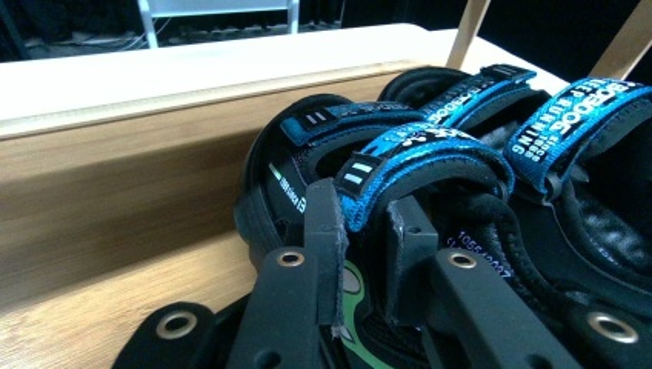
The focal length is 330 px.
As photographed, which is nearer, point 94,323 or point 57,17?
point 94,323

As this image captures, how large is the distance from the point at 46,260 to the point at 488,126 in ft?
0.764

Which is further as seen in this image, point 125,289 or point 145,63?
point 145,63

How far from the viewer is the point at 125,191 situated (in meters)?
0.207

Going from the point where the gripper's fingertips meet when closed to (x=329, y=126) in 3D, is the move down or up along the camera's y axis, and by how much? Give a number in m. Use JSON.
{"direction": "up", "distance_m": 0.030}

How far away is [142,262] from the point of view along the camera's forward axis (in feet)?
0.570

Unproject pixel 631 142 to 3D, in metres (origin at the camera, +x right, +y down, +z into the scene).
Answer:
(0.108, -0.015, 0.117)

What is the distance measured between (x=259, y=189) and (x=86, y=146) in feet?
0.572

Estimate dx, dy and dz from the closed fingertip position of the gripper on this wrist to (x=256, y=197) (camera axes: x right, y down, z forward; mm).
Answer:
(-37, -2, 19)

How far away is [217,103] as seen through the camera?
0.951 feet

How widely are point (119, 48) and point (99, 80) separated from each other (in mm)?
1899

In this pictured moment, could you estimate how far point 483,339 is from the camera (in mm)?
49

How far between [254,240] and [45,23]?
2340mm

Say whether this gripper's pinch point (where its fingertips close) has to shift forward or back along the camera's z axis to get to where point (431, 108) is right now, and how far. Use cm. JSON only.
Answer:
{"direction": "forward", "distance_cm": 4.2}

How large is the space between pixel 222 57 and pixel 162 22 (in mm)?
1915

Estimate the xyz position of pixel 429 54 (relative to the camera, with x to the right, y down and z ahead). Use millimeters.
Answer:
(135, -169, 433)

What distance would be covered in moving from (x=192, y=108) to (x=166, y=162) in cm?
7.0

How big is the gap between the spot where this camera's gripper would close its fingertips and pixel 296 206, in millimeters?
20

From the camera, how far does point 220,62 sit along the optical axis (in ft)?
1.198

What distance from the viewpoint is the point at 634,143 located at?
0.117 metres

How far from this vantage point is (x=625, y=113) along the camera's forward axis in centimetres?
11.3

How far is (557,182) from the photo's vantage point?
0.121 m

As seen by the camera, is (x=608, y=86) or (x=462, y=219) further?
(x=608, y=86)

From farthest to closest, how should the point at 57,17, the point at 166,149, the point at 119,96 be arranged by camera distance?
the point at 57,17, the point at 119,96, the point at 166,149

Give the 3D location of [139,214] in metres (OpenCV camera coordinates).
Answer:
(-0.110, 0.017, 0.195)

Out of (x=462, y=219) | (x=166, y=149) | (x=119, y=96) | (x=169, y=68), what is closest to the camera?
(x=462, y=219)

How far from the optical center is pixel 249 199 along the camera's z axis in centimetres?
13.6
